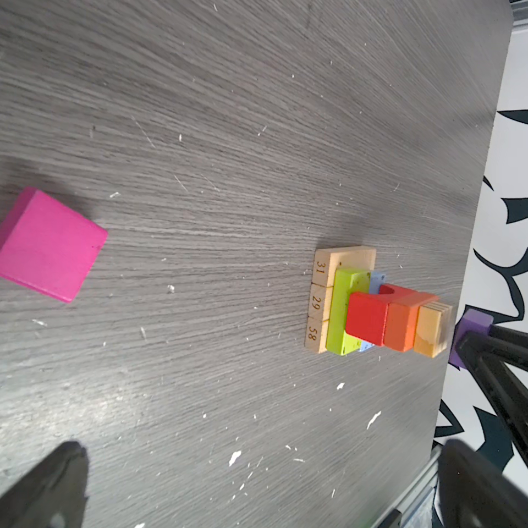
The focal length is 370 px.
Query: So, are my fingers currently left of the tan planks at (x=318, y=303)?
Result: yes
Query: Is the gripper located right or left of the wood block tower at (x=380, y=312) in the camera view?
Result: left
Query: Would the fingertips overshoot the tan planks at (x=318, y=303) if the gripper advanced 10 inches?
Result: yes
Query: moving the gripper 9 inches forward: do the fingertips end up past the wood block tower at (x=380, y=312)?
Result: yes
